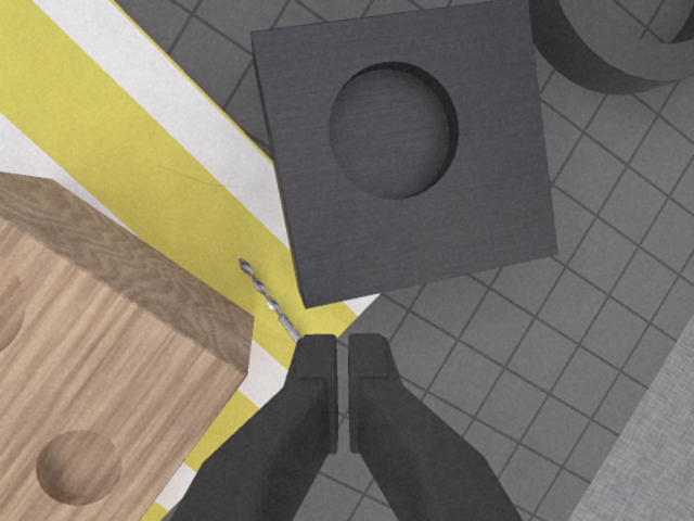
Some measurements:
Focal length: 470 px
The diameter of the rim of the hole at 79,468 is 2.0 cm.
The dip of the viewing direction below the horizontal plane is 79 degrees.
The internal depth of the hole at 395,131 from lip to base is 0.9 cm.
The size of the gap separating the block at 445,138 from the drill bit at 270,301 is 0.9 cm.
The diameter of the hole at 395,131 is 4.5 cm.
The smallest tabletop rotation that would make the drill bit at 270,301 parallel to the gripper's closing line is 57 degrees.
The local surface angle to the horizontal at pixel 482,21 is 0 degrees.
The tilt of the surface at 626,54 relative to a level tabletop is 0 degrees.
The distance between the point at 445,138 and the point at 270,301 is 9.1 cm.
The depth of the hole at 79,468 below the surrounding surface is 0.4 cm.
